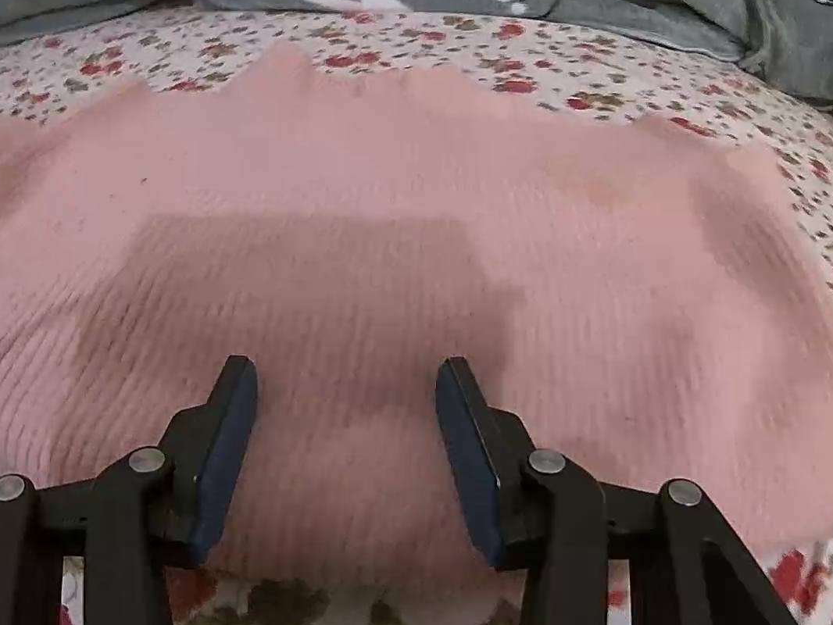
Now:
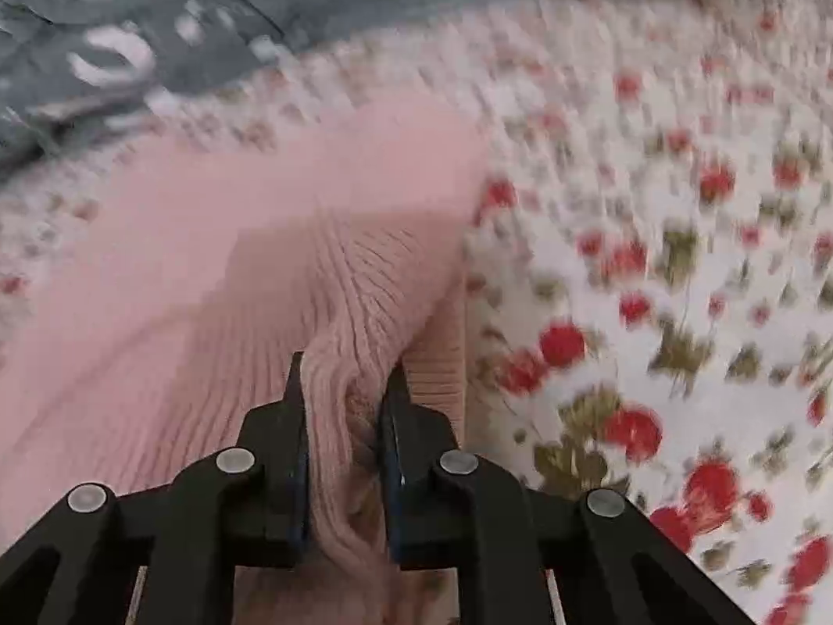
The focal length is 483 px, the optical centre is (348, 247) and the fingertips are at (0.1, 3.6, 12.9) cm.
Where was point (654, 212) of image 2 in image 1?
out of view
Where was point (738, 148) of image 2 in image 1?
out of view
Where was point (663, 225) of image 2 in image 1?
out of view
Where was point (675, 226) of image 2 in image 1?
out of view
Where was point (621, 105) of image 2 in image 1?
[819, 181]
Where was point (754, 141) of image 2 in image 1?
out of view
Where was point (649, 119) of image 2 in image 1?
out of view
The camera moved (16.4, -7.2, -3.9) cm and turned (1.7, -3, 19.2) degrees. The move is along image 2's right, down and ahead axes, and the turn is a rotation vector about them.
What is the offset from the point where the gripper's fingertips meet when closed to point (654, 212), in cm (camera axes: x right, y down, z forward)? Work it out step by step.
Match in image 1: out of view, so can't triangulate
Estimated depth ≈ 18.1 cm
Right of the camera ≈ 13.5 cm
Down from the camera ≈ -1.5 cm
From the fingertips = (right, down, depth) - fingertips = (13.5, -1.5, 18.1) - (0.1, 3.6, 12.9) = (13.4, -5.1, 5.2) cm
Would the fingertips close on that exact spot? no
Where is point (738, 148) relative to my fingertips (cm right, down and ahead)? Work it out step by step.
Match in image 1: out of view, so can't triangulate
Estimated depth ≈ 18.9 cm
Right of the camera ≈ 20.6 cm
Down from the camera ≈ -5.2 cm
From the fingertips = (right, down, depth) - fingertips = (20.6, -5.2, 18.9) - (0.1, 3.6, 12.9) = (20.5, -8.8, 6.0) cm
Would the fingertips close on that exact spot? no
